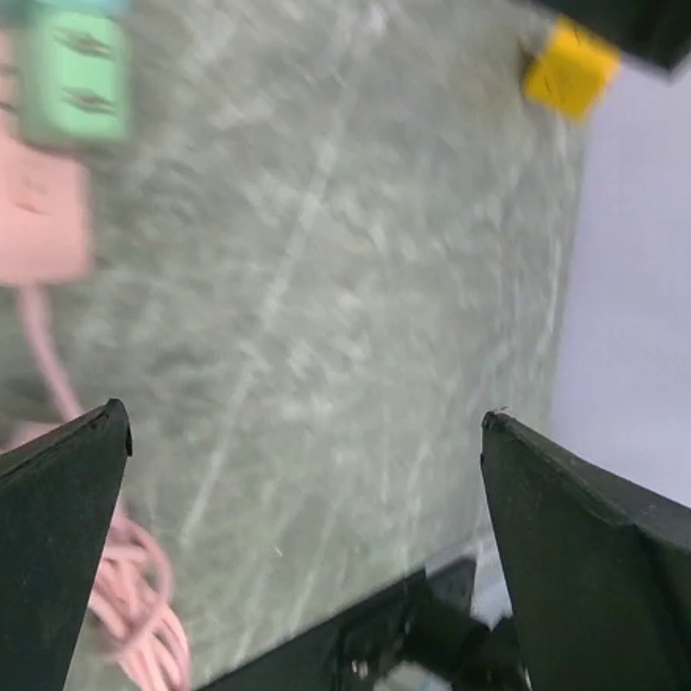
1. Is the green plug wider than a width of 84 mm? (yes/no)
No
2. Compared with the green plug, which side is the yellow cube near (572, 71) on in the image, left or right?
Right
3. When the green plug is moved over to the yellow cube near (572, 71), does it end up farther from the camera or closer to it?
Farther
